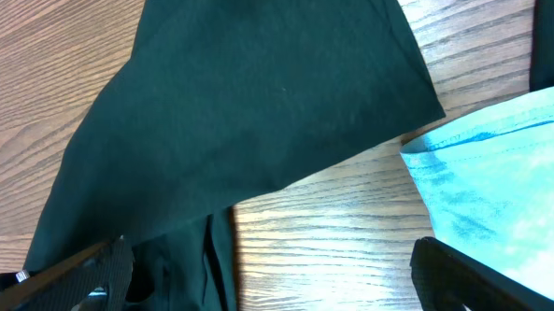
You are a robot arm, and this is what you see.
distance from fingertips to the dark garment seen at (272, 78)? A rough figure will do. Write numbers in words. fifteen centimetres
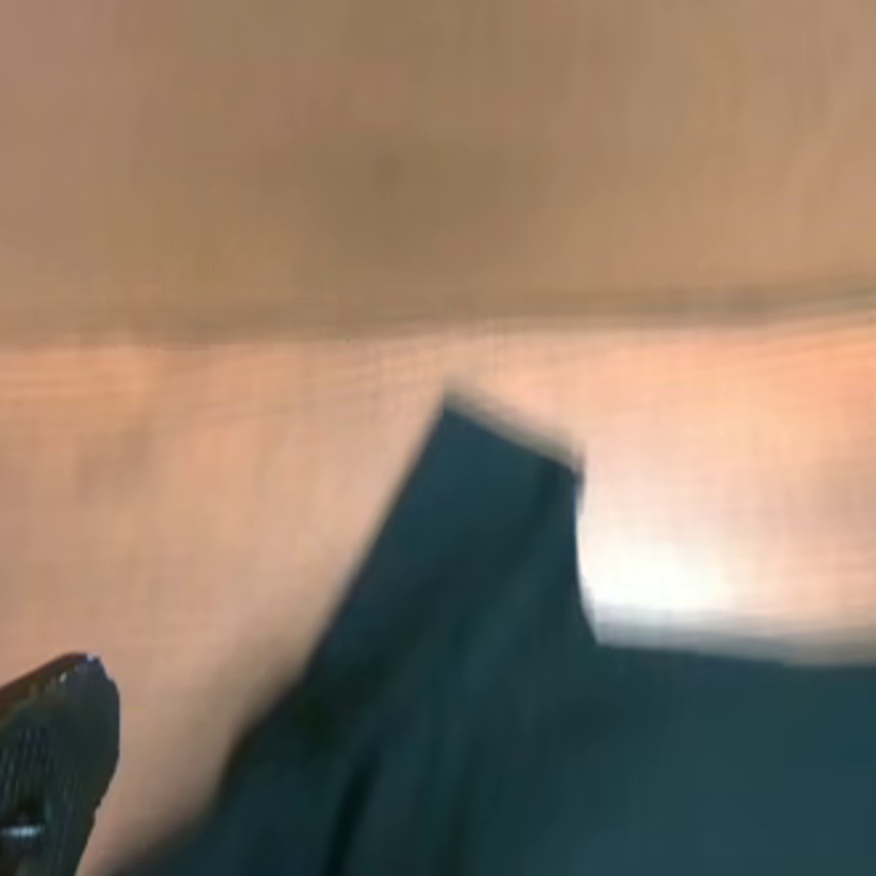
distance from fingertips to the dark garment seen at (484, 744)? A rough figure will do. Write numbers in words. thirty centimetres
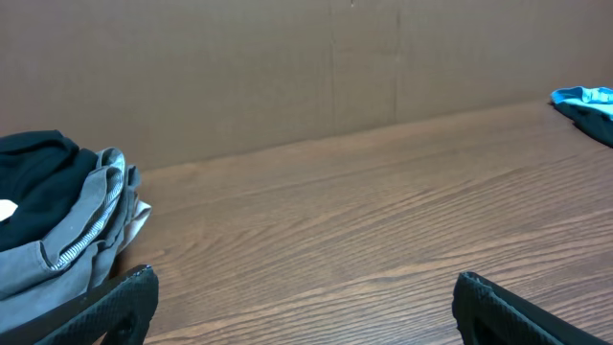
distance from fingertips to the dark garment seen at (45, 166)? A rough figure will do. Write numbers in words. thirty-eight centimetres
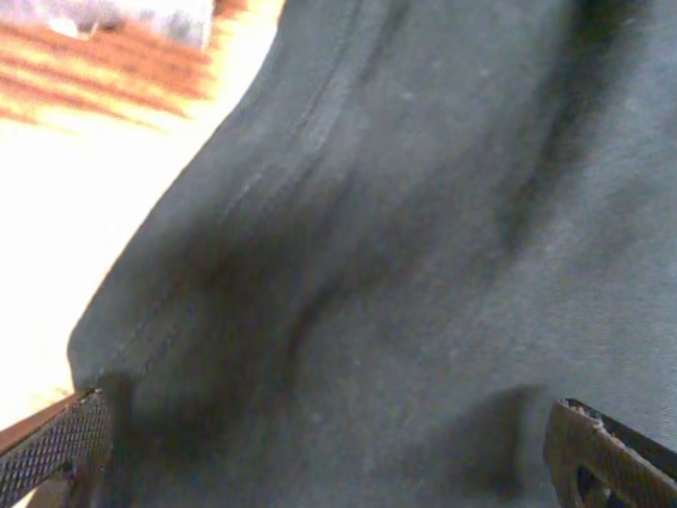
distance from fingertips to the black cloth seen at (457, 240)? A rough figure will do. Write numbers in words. six centimetres
